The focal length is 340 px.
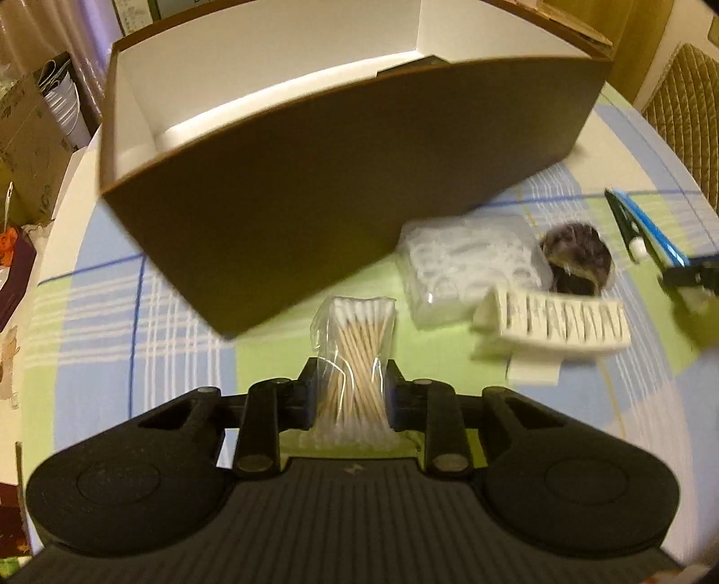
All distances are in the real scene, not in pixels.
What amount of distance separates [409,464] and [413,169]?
0.127 m

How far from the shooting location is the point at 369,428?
0.125 metres

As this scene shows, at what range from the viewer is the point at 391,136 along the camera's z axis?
0.123 metres

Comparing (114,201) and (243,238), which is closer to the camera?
(114,201)

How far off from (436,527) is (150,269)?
227 mm

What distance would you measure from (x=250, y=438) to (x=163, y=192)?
0.073m

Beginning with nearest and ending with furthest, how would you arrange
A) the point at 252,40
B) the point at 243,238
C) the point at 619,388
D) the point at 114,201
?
the point at 114,201
the point at 243,238
the point at 619,388
the point at 252,40

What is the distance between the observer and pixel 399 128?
122mm

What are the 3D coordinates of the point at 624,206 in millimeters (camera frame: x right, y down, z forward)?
(243, -71, 221)

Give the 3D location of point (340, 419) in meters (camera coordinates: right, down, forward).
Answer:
(-0.005, 0.054, 0.127)

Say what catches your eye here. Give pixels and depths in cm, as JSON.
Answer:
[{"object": "checked tablecloth", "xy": [179, 314], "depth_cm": 18.6}, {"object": "dark scrunchie", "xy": [577, 260], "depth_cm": 16.4}, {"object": "brown box", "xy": [337, 189], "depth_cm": 13.1}]

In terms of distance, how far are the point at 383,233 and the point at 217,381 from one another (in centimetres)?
12.2

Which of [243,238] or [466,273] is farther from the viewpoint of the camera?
[466,273]

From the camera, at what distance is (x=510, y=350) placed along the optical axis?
0.479 feet

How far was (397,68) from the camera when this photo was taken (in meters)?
0.244

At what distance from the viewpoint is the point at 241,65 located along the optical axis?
0.266 metres

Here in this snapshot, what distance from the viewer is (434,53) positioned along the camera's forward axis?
335 mm

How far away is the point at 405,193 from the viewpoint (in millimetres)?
162
